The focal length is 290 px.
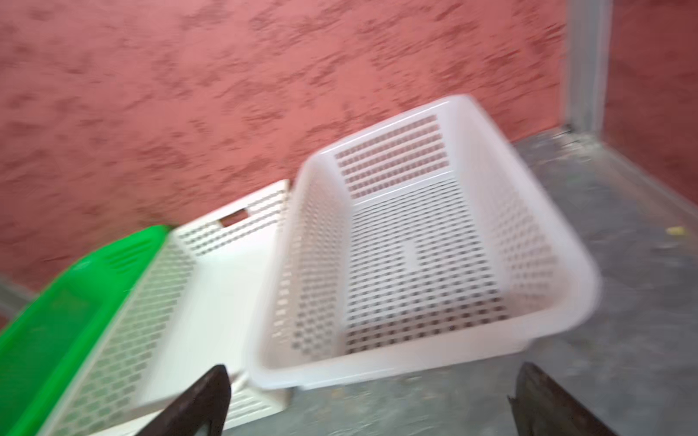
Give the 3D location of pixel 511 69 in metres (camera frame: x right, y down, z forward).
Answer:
(0.242, -0.205, 0.418)

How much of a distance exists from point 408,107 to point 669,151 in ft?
1.067

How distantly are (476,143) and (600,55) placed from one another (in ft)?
0.722

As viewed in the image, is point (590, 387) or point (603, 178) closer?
point (590, 387)

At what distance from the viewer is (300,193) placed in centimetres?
40.7

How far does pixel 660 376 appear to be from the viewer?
0.647 feet

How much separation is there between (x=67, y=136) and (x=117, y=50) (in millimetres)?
174

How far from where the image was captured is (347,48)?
15.95 inches

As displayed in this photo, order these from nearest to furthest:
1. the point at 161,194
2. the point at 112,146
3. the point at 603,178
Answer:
1. the point at 603,178
2. the point at 112,146
3. the point at 161,194

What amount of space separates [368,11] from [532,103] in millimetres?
285

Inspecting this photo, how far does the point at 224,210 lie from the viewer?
1.790ft

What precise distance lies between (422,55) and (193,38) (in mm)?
310

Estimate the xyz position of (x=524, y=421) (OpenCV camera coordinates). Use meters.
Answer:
(0.055, 0.060, 0.087)

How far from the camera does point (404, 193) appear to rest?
0.469 metres

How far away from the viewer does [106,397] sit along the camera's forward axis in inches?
14.96

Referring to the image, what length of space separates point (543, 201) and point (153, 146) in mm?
549

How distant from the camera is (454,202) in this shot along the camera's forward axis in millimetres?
407

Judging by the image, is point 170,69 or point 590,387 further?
point 170,69

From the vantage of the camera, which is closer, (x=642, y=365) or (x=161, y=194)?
(x=642, y=365)

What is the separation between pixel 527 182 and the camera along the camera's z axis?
9.21 inches

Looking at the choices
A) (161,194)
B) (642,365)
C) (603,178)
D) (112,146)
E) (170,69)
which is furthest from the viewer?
(161,194)

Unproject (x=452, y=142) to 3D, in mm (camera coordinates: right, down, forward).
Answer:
(158, -106, 430)

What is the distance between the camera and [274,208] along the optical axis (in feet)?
1.773
